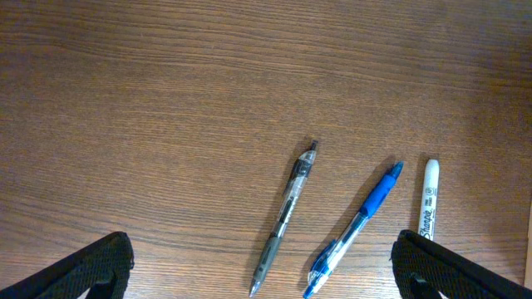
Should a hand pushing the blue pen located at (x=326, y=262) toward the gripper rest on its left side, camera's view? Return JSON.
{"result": "no"}

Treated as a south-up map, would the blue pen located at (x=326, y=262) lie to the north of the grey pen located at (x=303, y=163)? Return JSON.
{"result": "yes"}

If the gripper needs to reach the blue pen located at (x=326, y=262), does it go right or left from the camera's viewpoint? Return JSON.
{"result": "right"}

